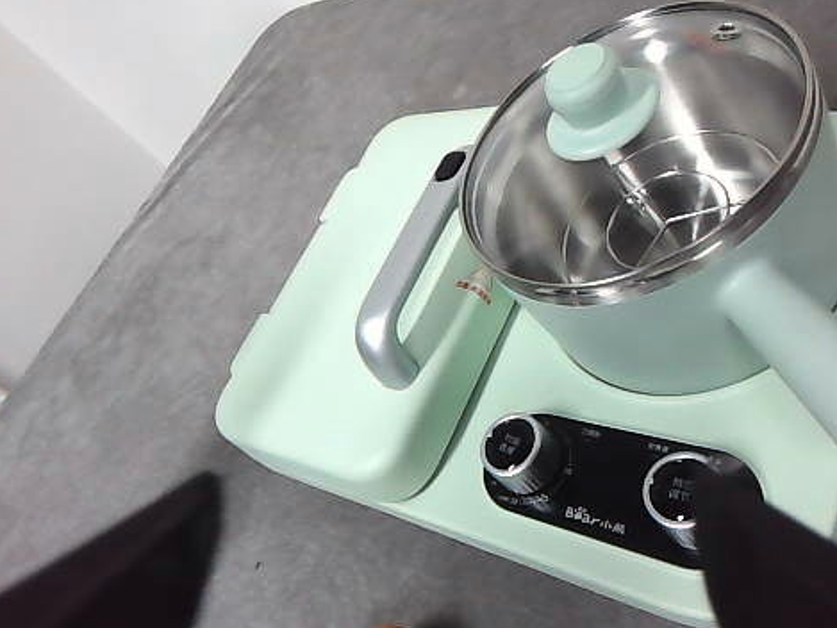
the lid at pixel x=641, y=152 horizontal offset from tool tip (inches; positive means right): 3.1
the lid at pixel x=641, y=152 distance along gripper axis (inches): 9.2
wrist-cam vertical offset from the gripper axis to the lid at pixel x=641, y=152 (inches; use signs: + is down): -0.3
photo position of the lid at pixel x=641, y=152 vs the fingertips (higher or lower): higher
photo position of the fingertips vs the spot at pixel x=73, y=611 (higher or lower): higher
